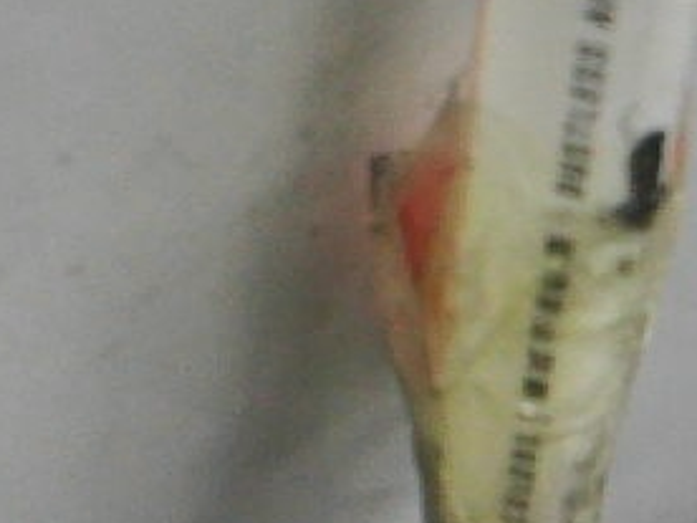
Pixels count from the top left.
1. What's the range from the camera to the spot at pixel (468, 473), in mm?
96 millimetres
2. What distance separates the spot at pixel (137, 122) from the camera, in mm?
92 millimetres
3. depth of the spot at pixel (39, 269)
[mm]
98 millimetres
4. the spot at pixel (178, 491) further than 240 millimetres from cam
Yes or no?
No
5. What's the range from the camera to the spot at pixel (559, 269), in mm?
85 millimetres
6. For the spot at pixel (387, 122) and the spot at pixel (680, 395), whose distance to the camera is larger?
The spot at pixel (680, 395)
